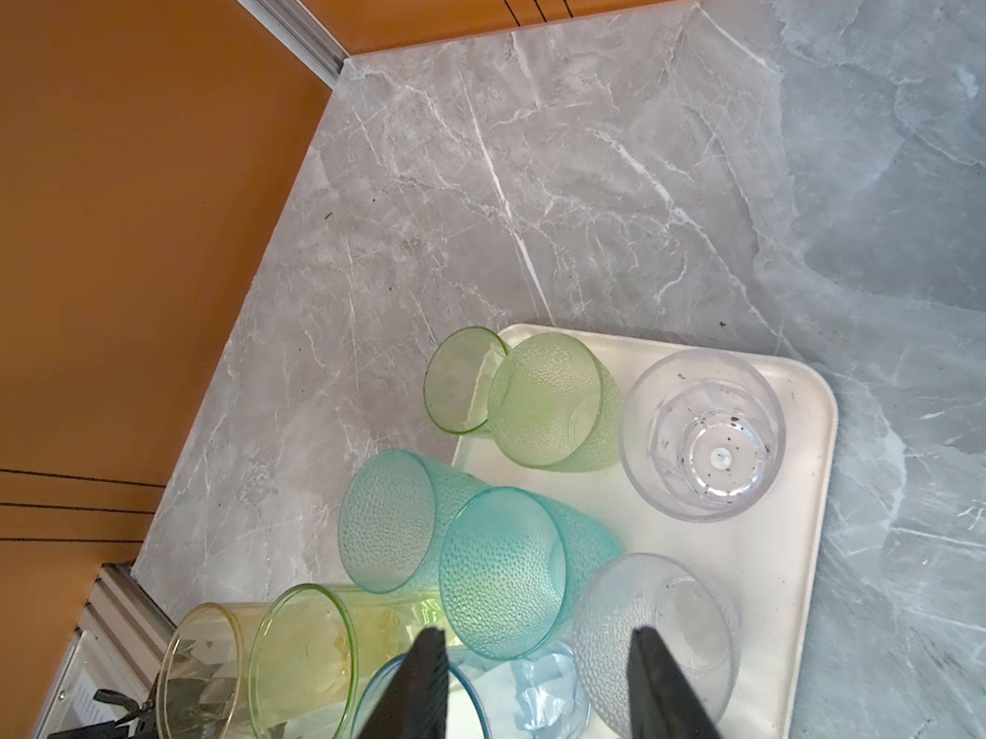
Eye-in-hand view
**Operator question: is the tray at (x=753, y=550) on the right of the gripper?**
yep

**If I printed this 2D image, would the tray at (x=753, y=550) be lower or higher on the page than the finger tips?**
higher

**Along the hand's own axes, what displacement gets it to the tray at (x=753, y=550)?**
right 0.131 m, down 0.147 m, forward 0.166 m

